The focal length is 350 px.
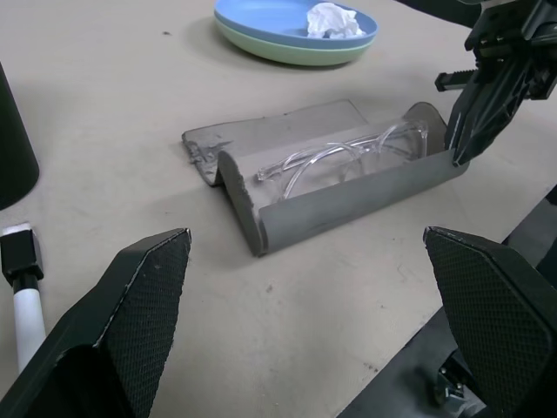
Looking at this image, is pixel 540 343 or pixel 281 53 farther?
pixel 281 53

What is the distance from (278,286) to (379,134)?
0.15m

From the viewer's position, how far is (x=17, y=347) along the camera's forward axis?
126mm

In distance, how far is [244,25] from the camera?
1.089 feet

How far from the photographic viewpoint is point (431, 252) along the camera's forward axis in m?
0.10

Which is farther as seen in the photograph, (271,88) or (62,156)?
(271,88)

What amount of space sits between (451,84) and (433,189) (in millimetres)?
93

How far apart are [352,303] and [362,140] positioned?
0.423ft

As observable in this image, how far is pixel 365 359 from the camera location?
145mm

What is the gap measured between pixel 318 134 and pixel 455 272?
196 millimetres

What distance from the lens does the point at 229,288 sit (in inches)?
6.33

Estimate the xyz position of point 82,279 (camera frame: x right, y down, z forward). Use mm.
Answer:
(-91, 33, 155)

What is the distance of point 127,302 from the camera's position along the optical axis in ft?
0.21

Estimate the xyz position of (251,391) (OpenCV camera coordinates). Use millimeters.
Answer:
(-11, 70, 130)

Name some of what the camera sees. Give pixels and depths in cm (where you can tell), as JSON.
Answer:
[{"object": "clear glasses", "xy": [344, 157]}, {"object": "pale green plate", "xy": [287, 54], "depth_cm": 34.0}]

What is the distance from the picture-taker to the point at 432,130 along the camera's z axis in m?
0.26

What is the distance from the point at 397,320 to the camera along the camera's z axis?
16.1 centimetres
